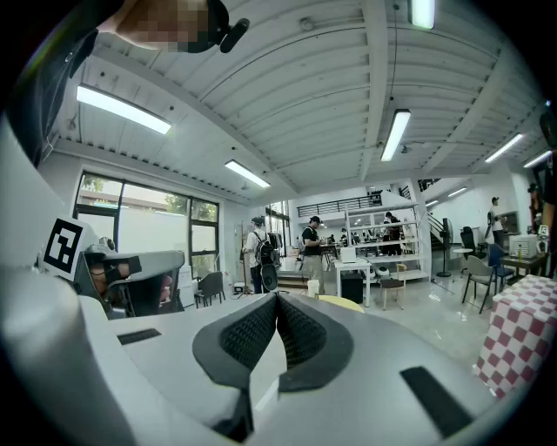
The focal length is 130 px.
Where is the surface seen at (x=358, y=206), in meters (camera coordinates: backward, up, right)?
(-6.075, 1.043, 4.111)

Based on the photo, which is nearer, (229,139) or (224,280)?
(229,139)

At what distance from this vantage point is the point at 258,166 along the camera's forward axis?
2681mm

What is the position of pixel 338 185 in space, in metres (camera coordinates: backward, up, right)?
(-3.549, 1.184, 1.786)

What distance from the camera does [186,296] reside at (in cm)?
217.0

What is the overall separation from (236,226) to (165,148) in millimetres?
2769

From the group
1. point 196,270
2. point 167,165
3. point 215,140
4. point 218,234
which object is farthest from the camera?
point 218,234

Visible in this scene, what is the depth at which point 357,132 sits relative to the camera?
172.9 centimetres

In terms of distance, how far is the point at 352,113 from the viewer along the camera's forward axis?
136.8 centimetres

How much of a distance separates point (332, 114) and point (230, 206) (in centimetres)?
354.2

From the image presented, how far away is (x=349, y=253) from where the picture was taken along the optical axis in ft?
7.150

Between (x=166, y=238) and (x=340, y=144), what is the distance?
4183 millimetres

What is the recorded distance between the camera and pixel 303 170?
298.7cm

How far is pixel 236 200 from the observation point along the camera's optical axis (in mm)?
4074

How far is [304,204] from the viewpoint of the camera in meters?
6.644

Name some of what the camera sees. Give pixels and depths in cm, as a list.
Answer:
- cup (312, 287): 93.5 cm

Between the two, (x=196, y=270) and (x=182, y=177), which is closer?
(x=182, y=177)

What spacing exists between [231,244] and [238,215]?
98.3 cm
